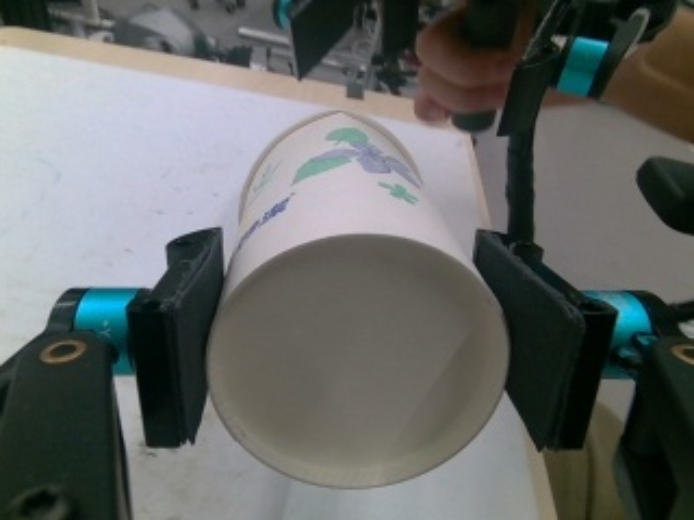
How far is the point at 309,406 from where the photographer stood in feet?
0.269

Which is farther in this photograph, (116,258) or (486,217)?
(486,217)

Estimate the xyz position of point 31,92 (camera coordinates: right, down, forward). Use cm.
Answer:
(-28.5, -15.2, 39.9)

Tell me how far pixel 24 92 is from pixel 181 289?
0.443m

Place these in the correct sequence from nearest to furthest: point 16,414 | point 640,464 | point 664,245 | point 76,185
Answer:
point 16,414, point 640,464, point 76,185, point 664,245

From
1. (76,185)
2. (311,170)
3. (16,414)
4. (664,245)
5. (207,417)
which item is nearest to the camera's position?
(16,414)

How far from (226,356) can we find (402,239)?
0.116 ft

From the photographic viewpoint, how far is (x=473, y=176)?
420 millimetres

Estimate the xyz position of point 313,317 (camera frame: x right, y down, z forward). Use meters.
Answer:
(-0.005, 0.009, 0.075)

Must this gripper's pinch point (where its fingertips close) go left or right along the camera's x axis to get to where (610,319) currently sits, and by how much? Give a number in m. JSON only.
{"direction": "right", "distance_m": 0.038}

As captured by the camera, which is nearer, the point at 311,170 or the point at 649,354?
the point at 649,354

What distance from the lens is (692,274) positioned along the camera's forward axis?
1.393 metres

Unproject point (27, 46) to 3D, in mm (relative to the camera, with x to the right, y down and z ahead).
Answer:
(-353, -236, 486)

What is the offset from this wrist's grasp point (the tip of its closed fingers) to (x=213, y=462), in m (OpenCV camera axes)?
(-0.054, 0.076, 0.075)

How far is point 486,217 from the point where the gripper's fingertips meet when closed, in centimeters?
28.3

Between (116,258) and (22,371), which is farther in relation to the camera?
(116,258)

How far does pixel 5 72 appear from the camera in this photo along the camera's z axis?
41.9 cm

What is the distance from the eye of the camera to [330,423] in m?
0.084

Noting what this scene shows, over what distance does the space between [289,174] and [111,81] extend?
432mm

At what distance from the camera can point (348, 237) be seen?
0.070 meters

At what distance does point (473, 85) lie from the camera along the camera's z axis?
0.747 feet

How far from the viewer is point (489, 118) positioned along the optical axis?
0.834 ft

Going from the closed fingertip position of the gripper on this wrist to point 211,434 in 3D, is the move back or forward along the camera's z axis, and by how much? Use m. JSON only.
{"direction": "forward", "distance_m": 0.084}

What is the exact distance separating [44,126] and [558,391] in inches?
16.42

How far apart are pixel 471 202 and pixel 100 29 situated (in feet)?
7.684

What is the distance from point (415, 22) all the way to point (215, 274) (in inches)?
6.72

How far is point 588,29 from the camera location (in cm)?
15.7
